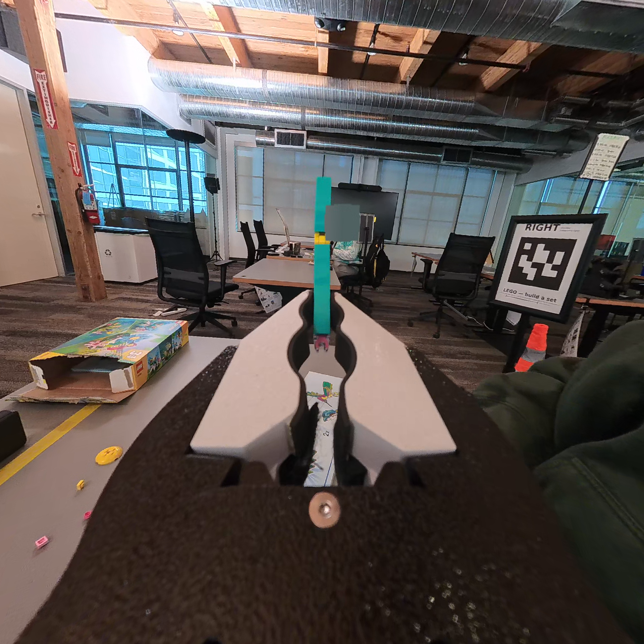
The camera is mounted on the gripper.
Measure how much further back pixel (x=628, y=73) is relative to the opened lego box at (x=111, y=355).
(A) 9.3 feet
(B) 5.8 feet

A

How distant is pixel (x=44, y=73) from the opened lego box at (x=111, y=355)?
(A) 12.0 feet
(B) 19.7 feet

A

Compare the depth of the sign at (x=543, y=265) and the long teal lego strip at (x=322, y=271). Which is farther?
(A) the sign
(B) the long teal lego strip

A

If you measured straight from pixel (x=149, y=86) to pixel (x=439, y=354) with a ruler, what would you get?
(A) 26.3 feet
(B) 11.4 feet
(C) 17.3 feet
(D) 40.0 feet

C

